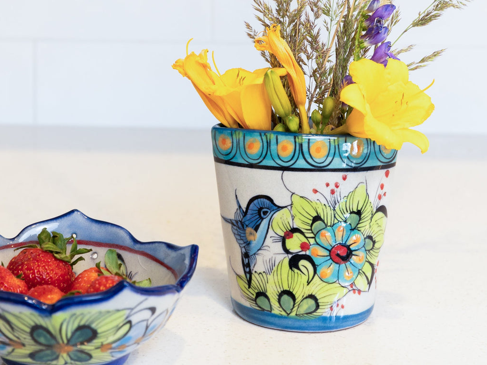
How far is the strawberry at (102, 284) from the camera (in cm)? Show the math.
Endpoints: (87, 292), (119, 276)
Actual size: about 2.3 cm
Size in pixels = sqrt((119 - 87)^2 + (292 - 276)^2) = 36 px
Focal length: about 650 px
Distance = focal length * actual size / size in pixels = 650 * 2.3 / 36 = 41.5 cm
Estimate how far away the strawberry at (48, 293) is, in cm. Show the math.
Endpoints: (31, 288), (58, 300)
Actual size: about 1.9 cm
Size in pixels = sqrt((58 - 31)^2 + (300 - 288)^2) = 30 px
Distance = focal length * actual size / size in pixels = 650 * 1.9 / 30 = 41.2 cm
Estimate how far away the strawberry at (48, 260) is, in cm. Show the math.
Endpoints: (72, 235), (29, 289)
Actual size: about 4.8 cm
Size in pixels = sqrt((72 - 29)^2 + (289 - 235)^2) = 69 px
Distance = focal length * actual size / size in pixels = 650 * 4.8 / 69 = 45.2 cm
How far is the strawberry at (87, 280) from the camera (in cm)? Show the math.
Endpoints: (95, 266), (75, 290)
Actual size: about 2.1 cm
Size in pixels = sqrt((95 - 75)^2 + (290 - 266)^2) = 31 px
Distance = focal length * actual size / size in pixels = 650 * 2.1 / 31 = 44.0 cm
